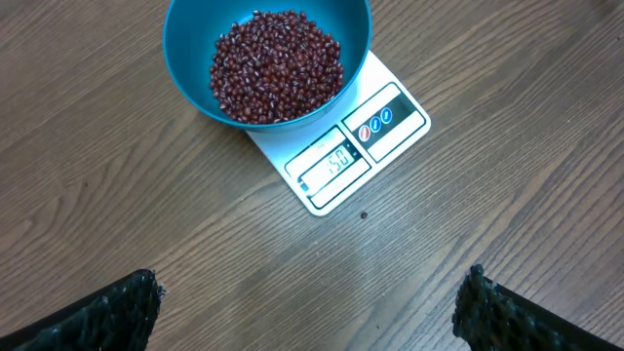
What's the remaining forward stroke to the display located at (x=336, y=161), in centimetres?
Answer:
21.5 cm.
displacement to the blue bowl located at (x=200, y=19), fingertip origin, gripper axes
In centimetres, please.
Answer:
Left: 10.4 cm; up: 7.5 cm; forward: 25.2 cm.
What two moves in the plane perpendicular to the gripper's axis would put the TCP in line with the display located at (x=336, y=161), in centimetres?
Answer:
Right: 2.3 cm; down: 5.1 cm.
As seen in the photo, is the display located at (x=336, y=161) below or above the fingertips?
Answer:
Above.
